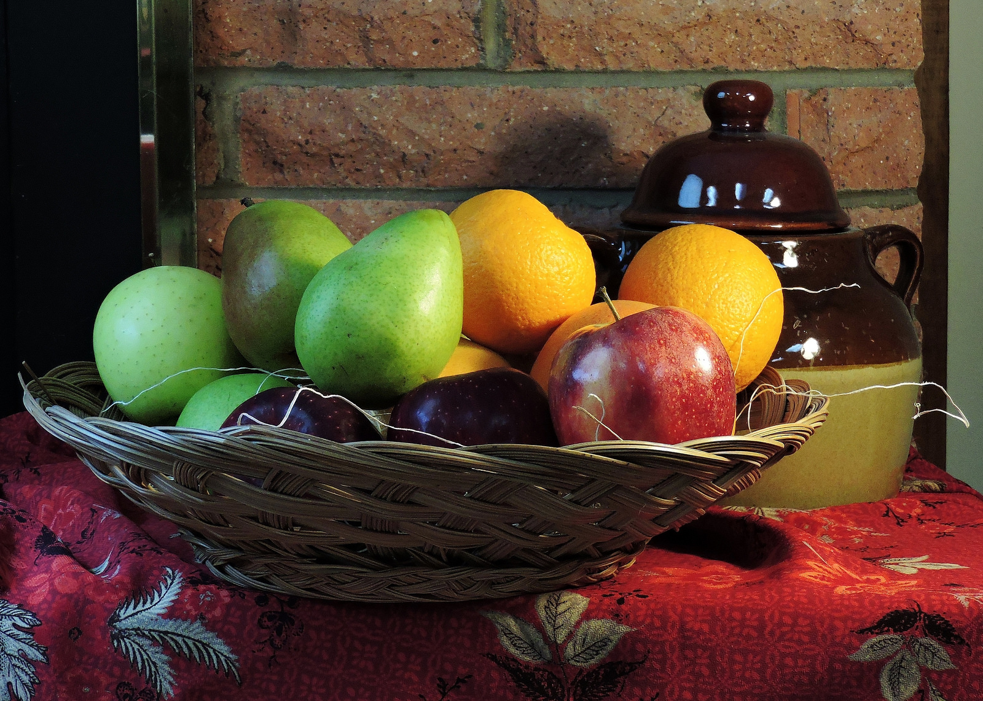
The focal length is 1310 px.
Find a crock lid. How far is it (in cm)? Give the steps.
Pixel: (737, 173)
Endpoints: (643, 171), (828, 175)
Size in pixels = √((828 - 643)² + (175 - 171)²) = 185 px
Real size ≈ 9.7 cm
Distance from the camera = focal length · real size / size in pixels = 1310 · 9.7 / 185 = 68.7 cm
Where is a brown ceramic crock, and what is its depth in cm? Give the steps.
Pixel: (818, 313)
Endpoints: (703, 98), (897, 487)
Size in pixels = √((897 - 703)² + (487 - 98)²) = 435 px
Real size ≈ 22.4 cm
Distance from the camera = focal length · real size / size in pixels = 1310 · 22.4 / 435 = 67.5 cm
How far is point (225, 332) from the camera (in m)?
0.64
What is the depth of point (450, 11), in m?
0.80
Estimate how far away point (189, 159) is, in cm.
80.8
